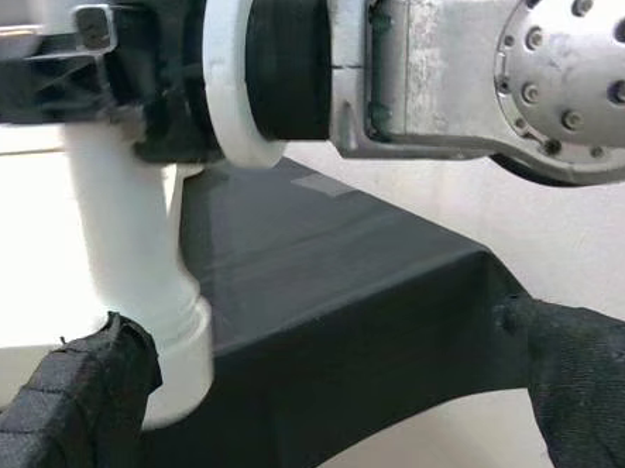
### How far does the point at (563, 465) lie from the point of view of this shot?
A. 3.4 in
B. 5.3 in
A. 3.4 in

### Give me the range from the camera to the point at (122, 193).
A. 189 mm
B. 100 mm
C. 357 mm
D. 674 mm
A. 189 mm

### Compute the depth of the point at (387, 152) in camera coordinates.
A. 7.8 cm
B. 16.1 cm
B. 16.1 cm

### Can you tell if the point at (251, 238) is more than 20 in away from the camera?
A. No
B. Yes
A. No

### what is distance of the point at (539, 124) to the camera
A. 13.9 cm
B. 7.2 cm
A. 13.9 cm

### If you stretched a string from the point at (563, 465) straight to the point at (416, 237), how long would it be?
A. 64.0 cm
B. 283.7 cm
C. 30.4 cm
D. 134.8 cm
C. 30.4 cm

